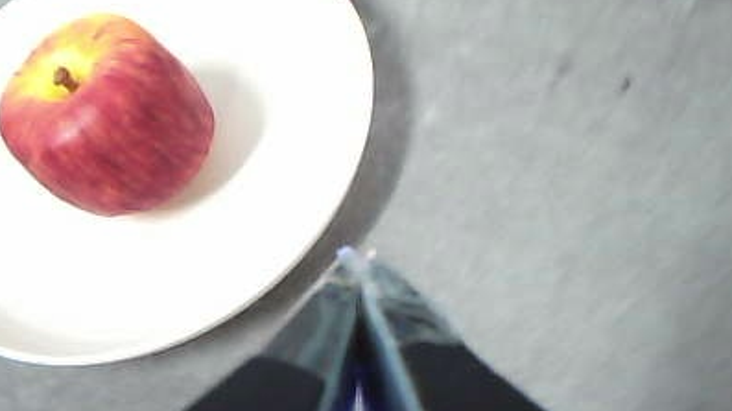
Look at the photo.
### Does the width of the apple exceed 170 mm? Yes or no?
No

